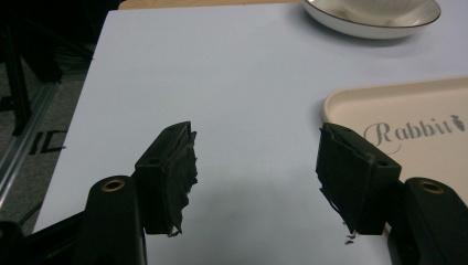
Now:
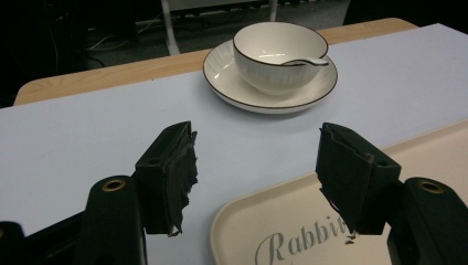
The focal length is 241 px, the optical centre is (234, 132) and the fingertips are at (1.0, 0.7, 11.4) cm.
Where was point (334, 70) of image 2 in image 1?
[438, 4]
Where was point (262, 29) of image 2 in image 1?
out of view
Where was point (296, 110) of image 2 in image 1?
[396, 36]
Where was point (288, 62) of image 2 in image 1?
out of view
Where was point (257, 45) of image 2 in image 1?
out of view
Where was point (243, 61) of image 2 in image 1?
out of view
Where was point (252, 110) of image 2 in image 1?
[348, 34]
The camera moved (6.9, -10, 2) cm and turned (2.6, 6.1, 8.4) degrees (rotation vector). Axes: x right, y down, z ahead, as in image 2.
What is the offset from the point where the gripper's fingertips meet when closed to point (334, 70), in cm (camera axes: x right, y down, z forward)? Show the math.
In image 1: (438, 4)
Lens distortion: small
With the camera's turn undone = (438, 4) rotated by (-2.6, -6.1, -8.4) degrees = (376, 3)
Parallax in y = 3 - 70 = -67 px
Pixels from centre = 3 - 132 = -129 px
Depth = (focal length * move down - pixels from centre * move ahead) / parallax = (241 * (-10) - (-129) * 2) / (-67) = (-2410 - (-258)) / (-67) = -2152 / (-67) = 32.1 cm
Right of the camera: about 13.6 cm
Down from the camera: about -8.4 cm
Offset = (right, down, depth) - fingertips = (13.6, -8.4, 32.1) - (1.0, 0.7, 11.4) = (12.6, -9.1, 20.7) cm
Is that point where the fingertips would close? no
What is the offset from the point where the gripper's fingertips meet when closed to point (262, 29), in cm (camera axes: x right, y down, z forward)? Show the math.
In image 1: out of view, so can't triangulate
Depth by eye: about 32.8 cm
Right of the camera: about 3.8 cm
Down from the camera: about -14.2 cm
Offset = (right, down, depth) - fingertips = (3.8, -14.2, 32.8) - (1.0, 0.7, 11.4) = (2.8, -14.9, 21.4) cm
Is that point where the fingertips would close? no
